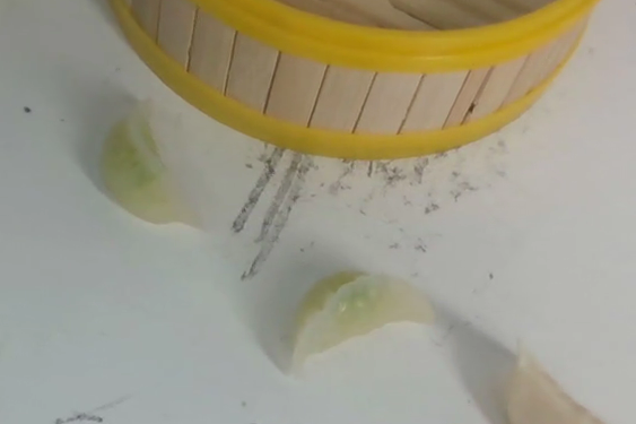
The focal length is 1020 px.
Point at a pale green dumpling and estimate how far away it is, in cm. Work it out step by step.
Location: (132, 166)
Edge pixels: (117, 124), (158, 223)
Apparent size = sqrt((158 - 117)^2 + (223 - 124)^2) = 107 px
Physical size: about 4.2 cm
Distance from the camera = focal length * physical size / apparent size = 1020 * 4.2 / 107 = 40.0 cm
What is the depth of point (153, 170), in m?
0.39
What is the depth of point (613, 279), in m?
0.42
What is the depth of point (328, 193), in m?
0.42
